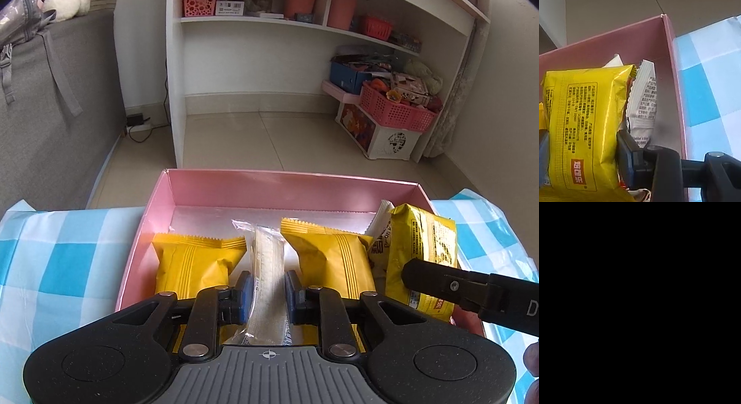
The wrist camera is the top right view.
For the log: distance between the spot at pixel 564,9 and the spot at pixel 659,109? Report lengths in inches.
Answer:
I'd say 35.8 inches.
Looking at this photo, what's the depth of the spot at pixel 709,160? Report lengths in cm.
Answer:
Its depth is about 9.4 centimeters.
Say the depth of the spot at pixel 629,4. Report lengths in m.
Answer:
About 0.912 meters from the camera.
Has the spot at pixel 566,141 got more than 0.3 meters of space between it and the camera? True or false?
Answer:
False.
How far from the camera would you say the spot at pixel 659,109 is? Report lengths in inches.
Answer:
About 8.9 inches.
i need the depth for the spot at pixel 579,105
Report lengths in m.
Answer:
It's about 0.135 meters away.
